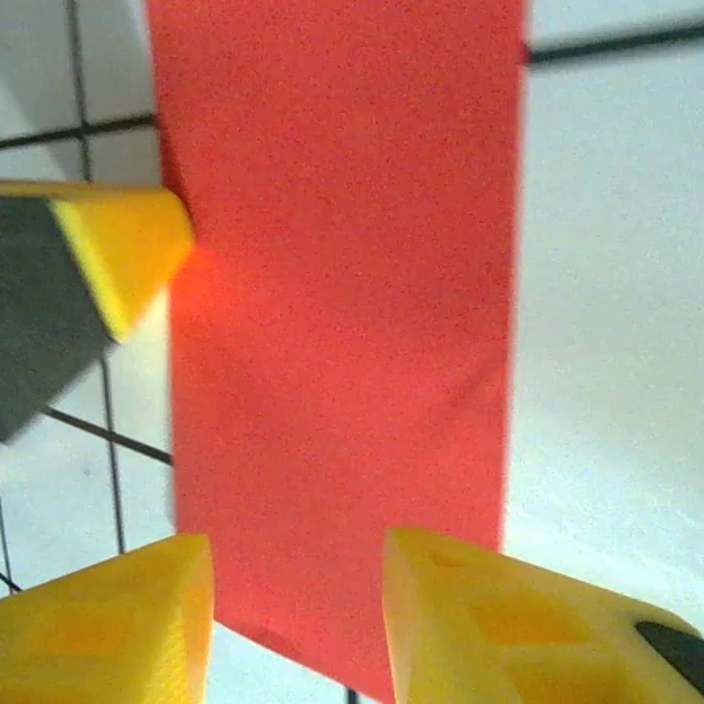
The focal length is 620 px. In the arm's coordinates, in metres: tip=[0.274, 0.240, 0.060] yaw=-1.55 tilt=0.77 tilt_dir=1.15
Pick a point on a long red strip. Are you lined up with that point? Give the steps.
Long red strip: at (338, 87)
Where the gripper would land if lowered vertically: (446, 469)
Offset right in the picture ≈ -0.023 m
Offset up in the picture ≈ 0.079 m
Picture right, in the arm's axes = (cos(yaw), sin(yaw)) = (cos(-1.55), sin(-1.55)) = (0.021, -1.000)
Picture up, in the arm's axes = (-sin(yaw), cos(yaw)) = (1.000, 0.021)
Move = offset right × picture right + offset up × picture up = -0.023 × (0.021, -1.000) + 0.079 × (1.000, 0.021) = (0.079, 0.025) m
New position = tip + move = (0.274, 0.240) + (0.079, 0.025) = (0.353, 0.265) m
Length of the move = √(0.079² + 0.025²) = 0.083 m
Lined up (within 0.02 m)? 0.083 ≥ 0.02, so no
